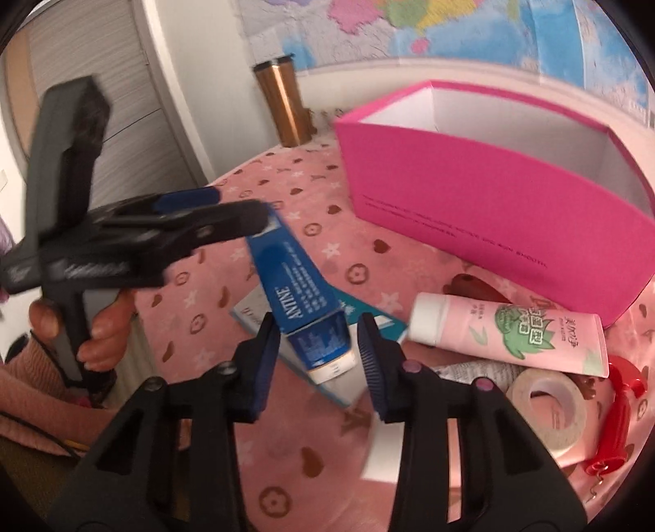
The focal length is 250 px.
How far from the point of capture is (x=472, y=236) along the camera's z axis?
16.7cm

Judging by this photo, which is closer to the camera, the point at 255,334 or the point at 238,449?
the point at 238,449

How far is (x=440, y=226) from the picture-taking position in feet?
0.611

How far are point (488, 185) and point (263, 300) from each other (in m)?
0.178

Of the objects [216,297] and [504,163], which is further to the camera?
[216,297]

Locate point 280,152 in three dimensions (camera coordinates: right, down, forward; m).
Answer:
(-0.073, -0.203, 0.461)

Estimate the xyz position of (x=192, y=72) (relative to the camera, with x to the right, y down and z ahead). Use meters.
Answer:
(-0.564, -0.828, 0.798)

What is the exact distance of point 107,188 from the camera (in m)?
0.919

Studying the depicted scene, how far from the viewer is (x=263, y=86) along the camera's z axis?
0.393m

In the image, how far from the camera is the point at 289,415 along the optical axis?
13.3 cm

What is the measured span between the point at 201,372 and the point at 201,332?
39 mm

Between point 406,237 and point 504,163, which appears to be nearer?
point 504,163

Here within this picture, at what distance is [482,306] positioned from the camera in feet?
0.398

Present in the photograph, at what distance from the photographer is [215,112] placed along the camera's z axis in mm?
894

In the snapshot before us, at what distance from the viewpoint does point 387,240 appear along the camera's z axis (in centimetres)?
22.7

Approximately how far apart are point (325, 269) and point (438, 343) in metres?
0.116

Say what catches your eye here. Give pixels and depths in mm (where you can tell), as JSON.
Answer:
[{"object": "tape roll", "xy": [549, 405]}, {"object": "white-capped tube", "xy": [385, 446], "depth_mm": 88}, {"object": "dark blue ANTINE carton", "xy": [305, 311], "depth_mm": 97}, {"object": "pink tube", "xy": [508, 336], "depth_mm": 103}]

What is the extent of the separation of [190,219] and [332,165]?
12.16 inches
